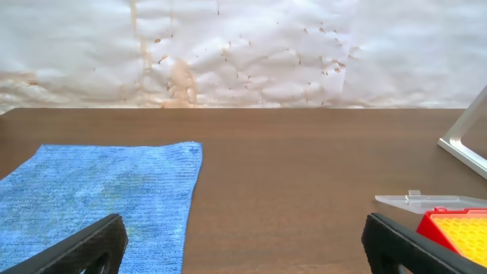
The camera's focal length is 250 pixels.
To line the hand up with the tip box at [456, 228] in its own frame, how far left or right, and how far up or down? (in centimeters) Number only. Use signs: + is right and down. 20.2, 10.8
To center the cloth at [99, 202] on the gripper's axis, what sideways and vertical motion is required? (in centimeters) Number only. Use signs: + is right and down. -20.1, 15.2
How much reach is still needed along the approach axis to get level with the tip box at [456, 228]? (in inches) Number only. 4.5
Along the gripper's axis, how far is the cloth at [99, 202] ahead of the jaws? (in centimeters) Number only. 17.6
